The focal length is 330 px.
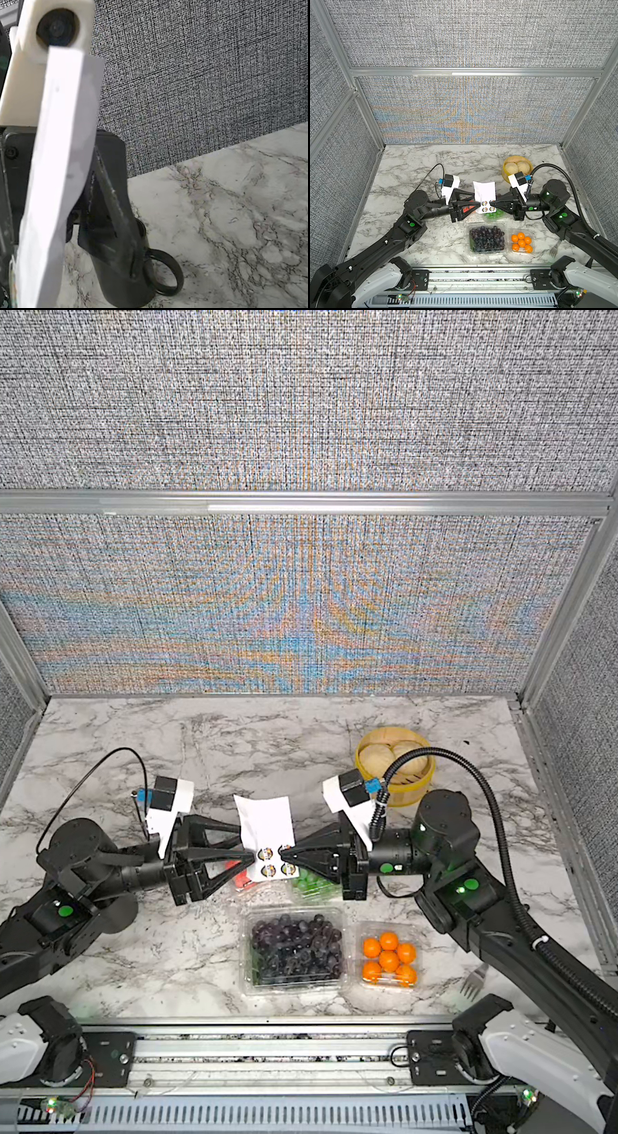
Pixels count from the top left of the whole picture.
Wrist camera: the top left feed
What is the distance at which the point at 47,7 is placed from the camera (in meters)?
0.15

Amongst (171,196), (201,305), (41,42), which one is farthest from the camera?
(171,196)

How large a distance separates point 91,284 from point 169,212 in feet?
0.69

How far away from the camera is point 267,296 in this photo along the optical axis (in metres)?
0.50

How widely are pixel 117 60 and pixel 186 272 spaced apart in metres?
0.44

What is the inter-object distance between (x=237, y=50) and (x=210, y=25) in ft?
0.28

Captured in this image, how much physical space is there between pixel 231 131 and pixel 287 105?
0.411ft

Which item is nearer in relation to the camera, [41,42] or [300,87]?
[41,42]

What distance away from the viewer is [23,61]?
15.5cm

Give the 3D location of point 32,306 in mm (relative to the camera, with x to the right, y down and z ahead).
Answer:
(-34, 42, 88)

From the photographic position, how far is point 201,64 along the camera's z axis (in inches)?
32.66

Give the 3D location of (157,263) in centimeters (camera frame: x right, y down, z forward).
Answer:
(0.2, 16.1, 54.7)

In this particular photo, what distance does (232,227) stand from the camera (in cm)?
61.8

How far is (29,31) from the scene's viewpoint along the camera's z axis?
0.490 ft

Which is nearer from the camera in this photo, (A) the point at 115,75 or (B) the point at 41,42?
(B) the point at 41,42

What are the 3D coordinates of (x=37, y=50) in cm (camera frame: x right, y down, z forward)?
(-5.6, -4.9, 15.5)

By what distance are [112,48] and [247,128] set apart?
0.38 m

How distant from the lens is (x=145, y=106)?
2.707ft

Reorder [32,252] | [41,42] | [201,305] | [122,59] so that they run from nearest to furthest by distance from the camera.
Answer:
[32,252]
[41,42]
[201,305]
[122,59]

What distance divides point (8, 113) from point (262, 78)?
2.589ft

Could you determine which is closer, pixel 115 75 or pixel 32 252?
pixel 32 252

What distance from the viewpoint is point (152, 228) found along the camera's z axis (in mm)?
640

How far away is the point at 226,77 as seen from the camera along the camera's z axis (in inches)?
33.89
